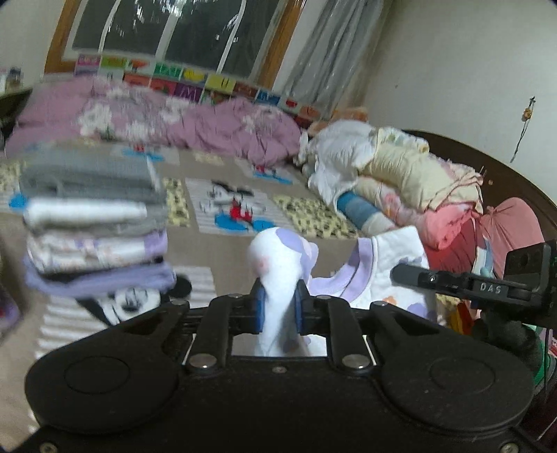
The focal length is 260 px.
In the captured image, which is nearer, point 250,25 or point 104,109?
point 104,109

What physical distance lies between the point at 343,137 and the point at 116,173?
110.4 cm

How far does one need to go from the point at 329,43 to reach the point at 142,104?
50.93 inches

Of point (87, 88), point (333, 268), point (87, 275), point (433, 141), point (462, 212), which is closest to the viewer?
point (87, 275)

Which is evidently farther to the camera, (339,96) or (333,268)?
(339,96)

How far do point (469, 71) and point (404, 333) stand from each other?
1.779 metres

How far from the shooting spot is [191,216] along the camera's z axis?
659 mm

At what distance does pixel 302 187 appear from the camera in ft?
4.032

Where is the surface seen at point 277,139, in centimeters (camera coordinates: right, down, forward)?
(-1.8, -47.9, 140.7)

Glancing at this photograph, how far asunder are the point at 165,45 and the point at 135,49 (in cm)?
18.5

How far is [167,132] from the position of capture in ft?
3.688

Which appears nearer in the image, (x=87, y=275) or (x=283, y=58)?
(x=87, y=275)

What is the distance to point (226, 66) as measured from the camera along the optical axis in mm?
1402

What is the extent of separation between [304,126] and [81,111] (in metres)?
1.469

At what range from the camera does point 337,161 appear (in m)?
1.124

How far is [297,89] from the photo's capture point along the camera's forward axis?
1638 mm

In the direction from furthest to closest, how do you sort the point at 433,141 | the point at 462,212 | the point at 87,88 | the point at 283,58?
the point at 283,58 → the point at 433,141 → the point at 87,88 → the point at 462,212

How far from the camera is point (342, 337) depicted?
0.233ft

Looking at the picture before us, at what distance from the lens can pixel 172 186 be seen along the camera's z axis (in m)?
0.786

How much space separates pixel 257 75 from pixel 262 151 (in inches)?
27.30

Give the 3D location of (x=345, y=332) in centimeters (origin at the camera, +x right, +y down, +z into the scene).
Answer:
(2.0, 3.4, 7.4)

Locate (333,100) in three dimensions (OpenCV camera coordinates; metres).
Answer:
(0.394, -0.924, 1.749)

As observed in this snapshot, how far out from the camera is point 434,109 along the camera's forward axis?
4.308 ft
